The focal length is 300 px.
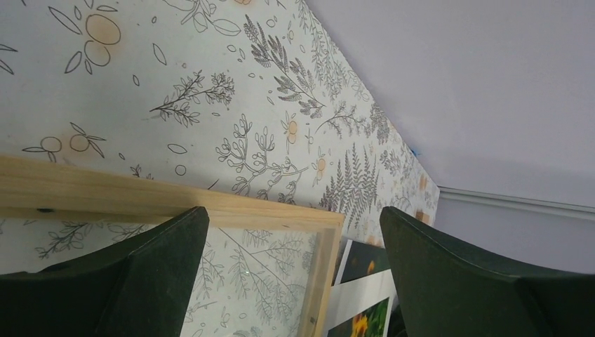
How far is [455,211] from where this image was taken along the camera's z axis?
87.2 centimetres

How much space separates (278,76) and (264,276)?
0.486 feet

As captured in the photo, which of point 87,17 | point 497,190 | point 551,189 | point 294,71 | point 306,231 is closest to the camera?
point 87,17

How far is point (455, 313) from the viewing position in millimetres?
80

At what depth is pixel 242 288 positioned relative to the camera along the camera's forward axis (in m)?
0.209

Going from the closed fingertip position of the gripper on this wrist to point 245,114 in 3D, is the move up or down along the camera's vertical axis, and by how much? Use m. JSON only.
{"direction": "up", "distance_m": 0.055}

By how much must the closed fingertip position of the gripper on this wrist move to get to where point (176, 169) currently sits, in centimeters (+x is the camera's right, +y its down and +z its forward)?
(-6.1, -2.0, 0.7)

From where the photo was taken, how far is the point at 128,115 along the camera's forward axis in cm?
13.3

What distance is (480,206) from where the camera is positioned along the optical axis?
2.765ft

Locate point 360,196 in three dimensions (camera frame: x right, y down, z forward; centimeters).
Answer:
(7.6, 3.1, 36.9)

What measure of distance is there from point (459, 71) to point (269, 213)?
21.8 cm

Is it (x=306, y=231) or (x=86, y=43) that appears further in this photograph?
(x=306, y=231)

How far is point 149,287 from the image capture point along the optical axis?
0.091 m

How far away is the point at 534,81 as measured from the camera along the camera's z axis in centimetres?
25.9

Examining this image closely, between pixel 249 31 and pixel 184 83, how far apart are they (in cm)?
6.0

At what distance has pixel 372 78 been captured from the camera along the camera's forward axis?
327 mm

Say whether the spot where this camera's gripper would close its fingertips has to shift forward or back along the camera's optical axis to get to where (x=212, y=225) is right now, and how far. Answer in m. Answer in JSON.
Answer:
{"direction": "forward", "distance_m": 0.028}

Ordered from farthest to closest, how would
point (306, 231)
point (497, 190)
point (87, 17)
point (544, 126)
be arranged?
point (497, 190) > point (544, 126) > point (306, 231) > point (87, 17)

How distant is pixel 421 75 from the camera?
0.980 feet

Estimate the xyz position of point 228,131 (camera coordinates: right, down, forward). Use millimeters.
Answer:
(-42, -24, 182)

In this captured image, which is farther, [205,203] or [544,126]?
[544,126]

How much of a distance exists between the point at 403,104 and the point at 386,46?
12.4 cm

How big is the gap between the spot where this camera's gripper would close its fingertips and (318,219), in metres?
0.112

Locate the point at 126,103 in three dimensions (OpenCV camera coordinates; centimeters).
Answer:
(-7.6, -3.0, 13.1)

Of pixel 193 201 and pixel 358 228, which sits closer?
pixel 193 201

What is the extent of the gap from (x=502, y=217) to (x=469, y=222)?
8.3 centimetres

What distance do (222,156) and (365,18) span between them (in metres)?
0.159
